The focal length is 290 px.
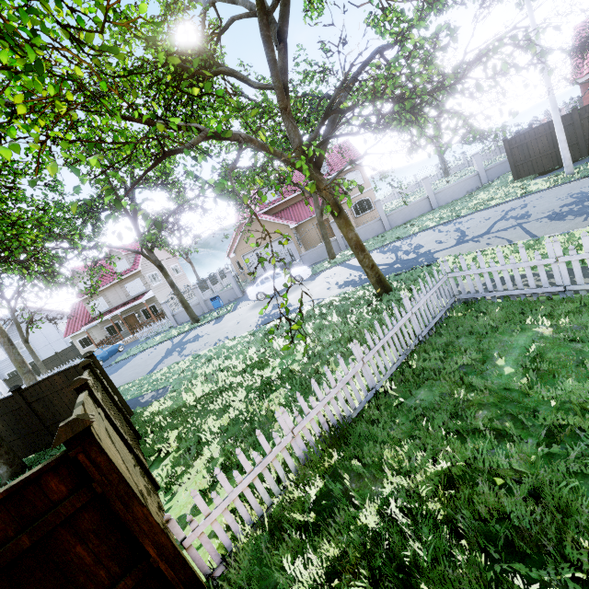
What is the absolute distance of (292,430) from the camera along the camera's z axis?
4.20 m

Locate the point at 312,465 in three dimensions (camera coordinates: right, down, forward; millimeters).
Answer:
(254, 2416, 4168)

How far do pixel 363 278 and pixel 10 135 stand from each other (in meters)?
12.0

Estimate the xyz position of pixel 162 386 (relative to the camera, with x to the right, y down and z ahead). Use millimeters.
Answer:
(-5346, 3707, 11922)

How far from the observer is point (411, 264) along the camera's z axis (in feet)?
40.3

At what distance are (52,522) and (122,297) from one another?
33.1 meters

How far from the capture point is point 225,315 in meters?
21.2

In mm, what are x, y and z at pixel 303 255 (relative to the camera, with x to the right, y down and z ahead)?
(716, -3202, 24109)

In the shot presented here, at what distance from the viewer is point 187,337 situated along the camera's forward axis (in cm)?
1989

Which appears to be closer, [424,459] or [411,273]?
[424,459]

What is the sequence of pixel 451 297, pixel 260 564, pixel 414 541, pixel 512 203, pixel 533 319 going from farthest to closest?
1. pixel 512 203
2. pixel 451 297
3. pixel 533 319
4. pixel 260 564
5. pixel 414 541

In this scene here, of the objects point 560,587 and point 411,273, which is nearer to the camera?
point 560,587

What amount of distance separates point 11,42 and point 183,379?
9900 mm

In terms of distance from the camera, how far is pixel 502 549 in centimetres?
258

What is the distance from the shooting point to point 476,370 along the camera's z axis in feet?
15.5

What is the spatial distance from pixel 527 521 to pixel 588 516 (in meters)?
0.44

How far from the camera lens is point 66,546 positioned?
2717 mm

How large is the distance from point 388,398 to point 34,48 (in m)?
6.82

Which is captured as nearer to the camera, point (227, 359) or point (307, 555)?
point (307, 555)

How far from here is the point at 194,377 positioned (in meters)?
10.9

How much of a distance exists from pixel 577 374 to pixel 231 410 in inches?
244

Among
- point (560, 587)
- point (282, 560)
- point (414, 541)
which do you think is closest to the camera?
point (560, 587)

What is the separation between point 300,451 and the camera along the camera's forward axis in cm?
424
